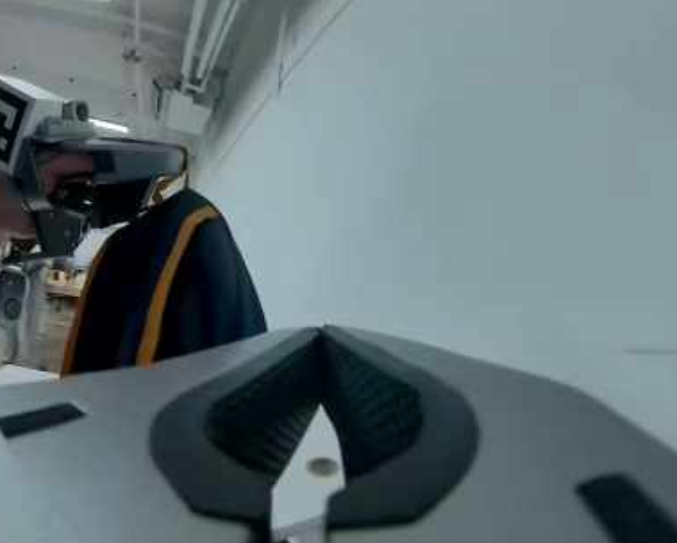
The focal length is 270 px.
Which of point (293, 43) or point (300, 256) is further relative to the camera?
point (293, 43)

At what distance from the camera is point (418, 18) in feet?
1.544

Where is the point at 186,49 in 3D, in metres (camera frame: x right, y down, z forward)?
(-1.231, -1.691, 1.481)

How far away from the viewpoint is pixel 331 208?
772mm

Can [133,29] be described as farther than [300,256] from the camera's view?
Yes

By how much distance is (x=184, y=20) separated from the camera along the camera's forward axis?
178.9cm

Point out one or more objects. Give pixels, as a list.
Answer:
- backpack (163, 279)

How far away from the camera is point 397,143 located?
1.834ft

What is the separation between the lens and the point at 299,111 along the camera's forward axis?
3.291 ft

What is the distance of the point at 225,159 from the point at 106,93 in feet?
9.720

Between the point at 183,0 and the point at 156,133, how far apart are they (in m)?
2.712

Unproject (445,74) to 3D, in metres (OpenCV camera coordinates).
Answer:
(0.231, -0.389, 0.439)

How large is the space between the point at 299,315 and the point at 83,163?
2.582 ft

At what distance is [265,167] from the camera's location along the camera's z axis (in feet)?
4.215

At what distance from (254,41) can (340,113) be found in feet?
6.309

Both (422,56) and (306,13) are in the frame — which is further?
(306,13)

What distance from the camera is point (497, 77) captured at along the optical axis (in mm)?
355

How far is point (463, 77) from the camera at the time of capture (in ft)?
1.341
